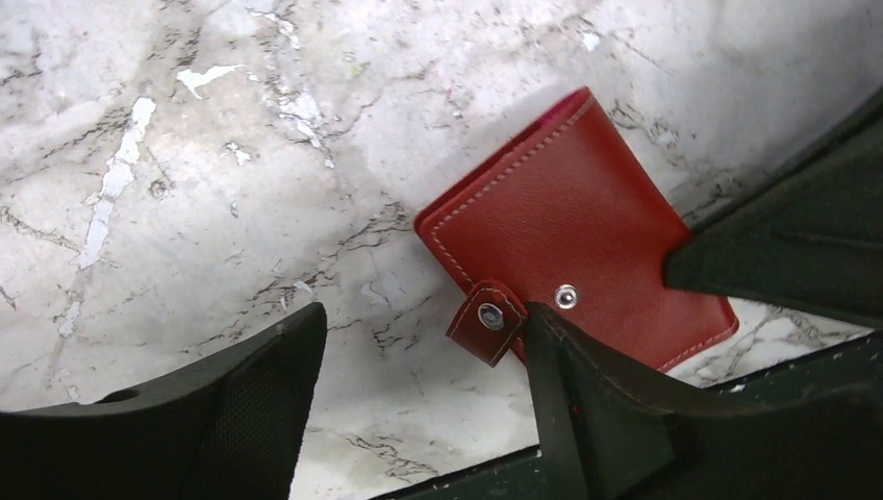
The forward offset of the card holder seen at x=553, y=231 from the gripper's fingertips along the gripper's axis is 21 mm.
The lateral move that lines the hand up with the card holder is 43 mm to the right.
